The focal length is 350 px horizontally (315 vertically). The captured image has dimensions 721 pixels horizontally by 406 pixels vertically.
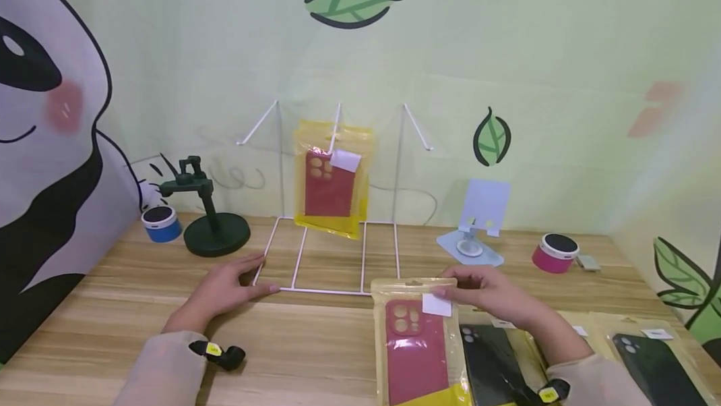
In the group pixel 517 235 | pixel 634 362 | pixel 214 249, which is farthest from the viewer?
pixel 517 235

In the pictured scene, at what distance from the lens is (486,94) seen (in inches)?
22.84

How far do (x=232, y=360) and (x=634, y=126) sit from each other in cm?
73.3

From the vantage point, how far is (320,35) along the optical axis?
0.524m

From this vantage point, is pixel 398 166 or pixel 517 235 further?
pixel 517 235

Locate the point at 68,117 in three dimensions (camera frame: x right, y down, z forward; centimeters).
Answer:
(-43.5, -14.2, 49.7)

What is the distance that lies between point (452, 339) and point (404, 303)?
3.13 inches

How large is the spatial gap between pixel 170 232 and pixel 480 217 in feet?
1.958

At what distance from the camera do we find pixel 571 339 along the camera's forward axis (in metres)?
0.414

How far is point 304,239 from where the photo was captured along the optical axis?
0.708 meters

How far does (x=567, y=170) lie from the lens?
0.657m

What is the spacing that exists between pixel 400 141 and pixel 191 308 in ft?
1.523

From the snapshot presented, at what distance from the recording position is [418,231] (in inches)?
29.55

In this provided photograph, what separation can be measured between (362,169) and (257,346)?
323 mm

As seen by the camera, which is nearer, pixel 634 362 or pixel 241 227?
pixel 634 362

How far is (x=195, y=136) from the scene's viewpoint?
2.094 feet

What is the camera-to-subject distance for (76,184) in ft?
1.764

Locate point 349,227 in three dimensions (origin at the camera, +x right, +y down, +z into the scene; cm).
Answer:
(-1.8, 4.5, 57.8)

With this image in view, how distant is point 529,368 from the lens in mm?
494

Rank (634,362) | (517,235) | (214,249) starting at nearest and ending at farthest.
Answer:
1. (634,362)
2. (214,249)
3. (517,235)

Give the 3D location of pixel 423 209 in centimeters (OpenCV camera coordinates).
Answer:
(13.1, 1.5, 74.2)

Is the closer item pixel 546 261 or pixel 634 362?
pixel 634 362

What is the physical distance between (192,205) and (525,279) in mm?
695
